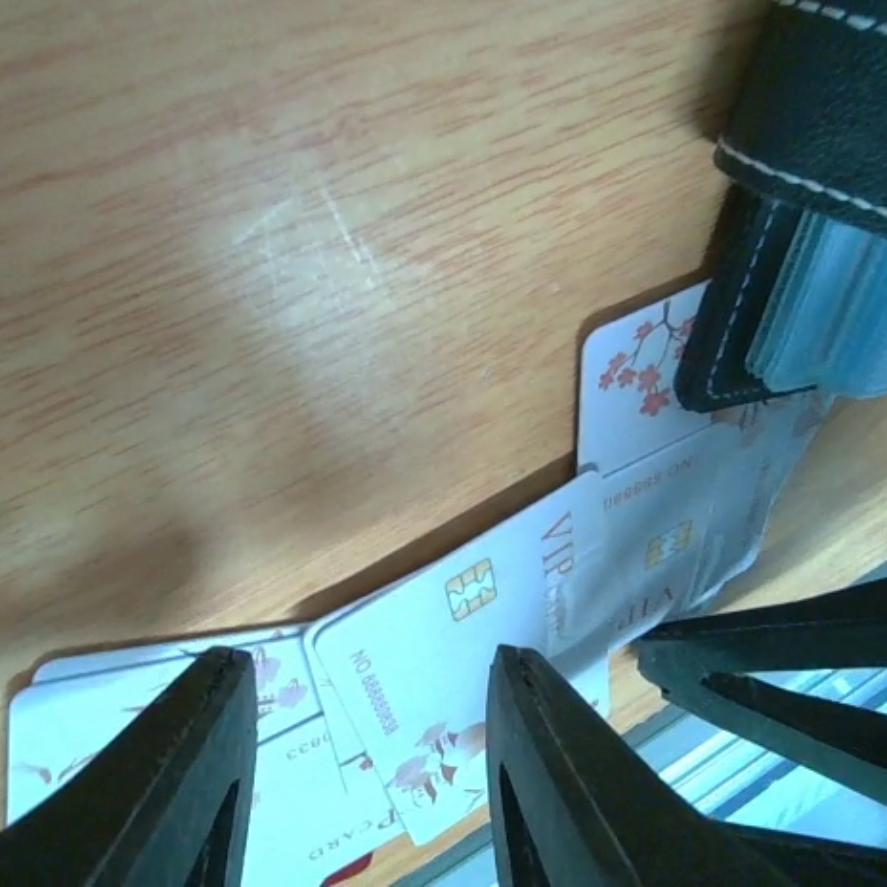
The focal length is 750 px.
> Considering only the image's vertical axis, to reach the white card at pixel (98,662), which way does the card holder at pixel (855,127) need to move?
Down.
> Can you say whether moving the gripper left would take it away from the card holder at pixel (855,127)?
Yes.
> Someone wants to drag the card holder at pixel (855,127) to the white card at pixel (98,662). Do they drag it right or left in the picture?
Left.
